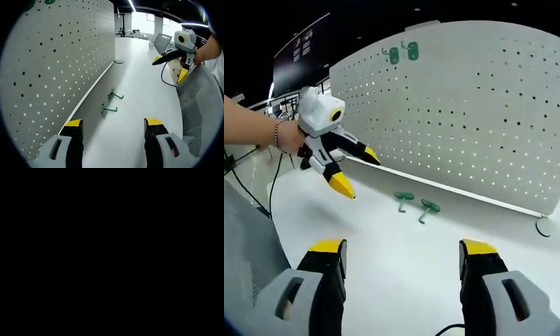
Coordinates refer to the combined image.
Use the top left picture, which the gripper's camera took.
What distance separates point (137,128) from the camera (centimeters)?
The depth is 16.2 cm.
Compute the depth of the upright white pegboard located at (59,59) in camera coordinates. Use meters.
It's about 0.119 m away.
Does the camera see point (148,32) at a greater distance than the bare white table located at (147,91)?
Yes.
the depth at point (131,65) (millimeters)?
Close to 403 mm.
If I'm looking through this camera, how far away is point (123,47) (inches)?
Its depth is about 27.5 in.
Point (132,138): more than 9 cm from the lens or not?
Yes.
